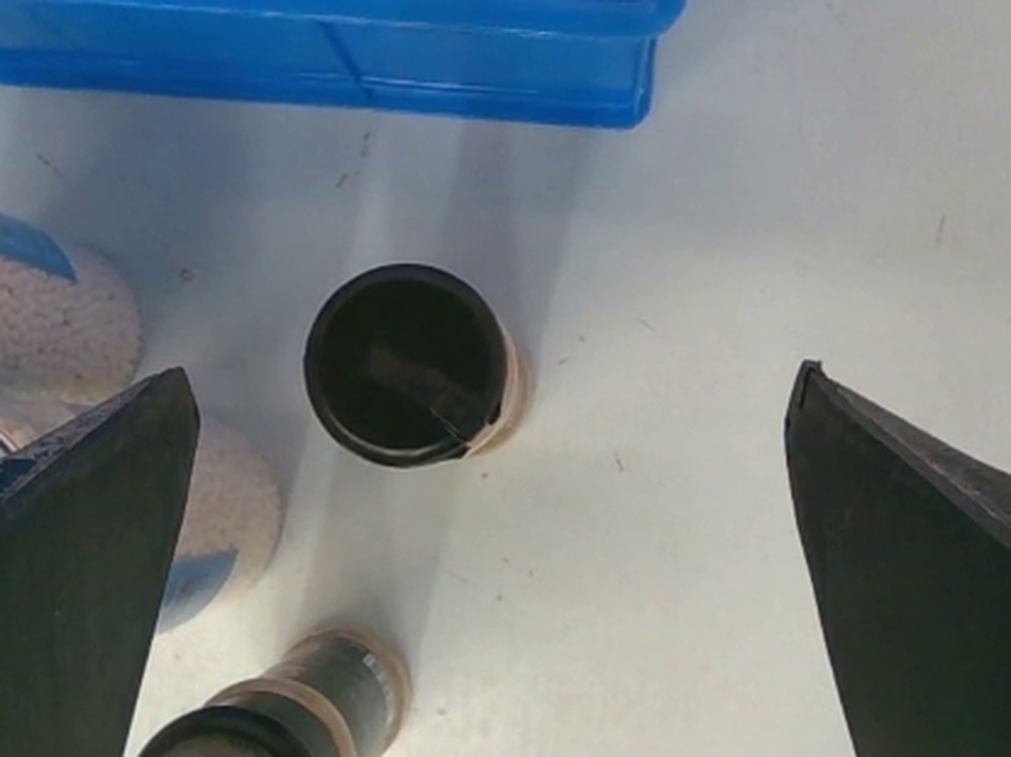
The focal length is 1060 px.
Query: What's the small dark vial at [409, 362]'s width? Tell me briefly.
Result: The width of the small dark vial at [409, 362] is 0.04m.
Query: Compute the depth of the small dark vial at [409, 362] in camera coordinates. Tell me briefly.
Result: The small dark vial at [409, 362] lies at roughly 0.21m from the camera.
